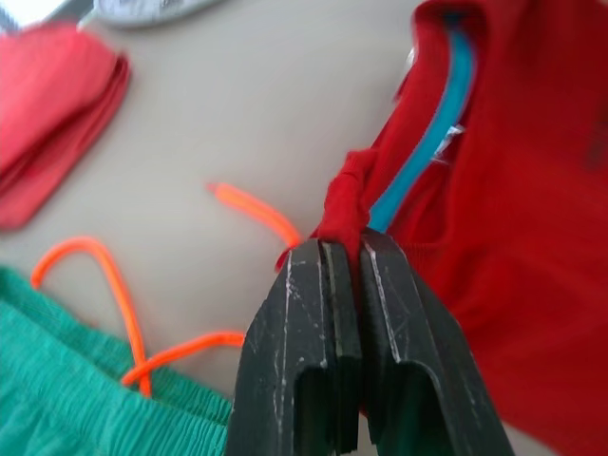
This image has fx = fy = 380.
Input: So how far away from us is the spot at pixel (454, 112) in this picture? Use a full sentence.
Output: Along the camera's viewing axis, the spot at pixel (454, 112) is 5.3 in out.
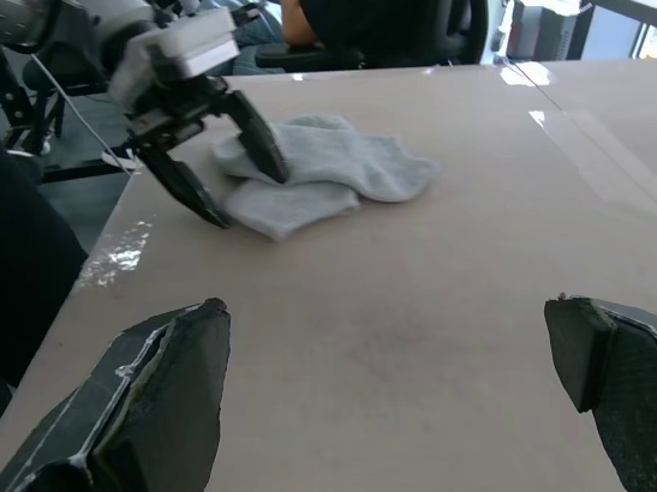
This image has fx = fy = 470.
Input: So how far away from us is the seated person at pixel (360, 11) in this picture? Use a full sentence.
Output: Along the camera's viewing axis, the seated person at pixel (360, 11) is 35.5 in out.
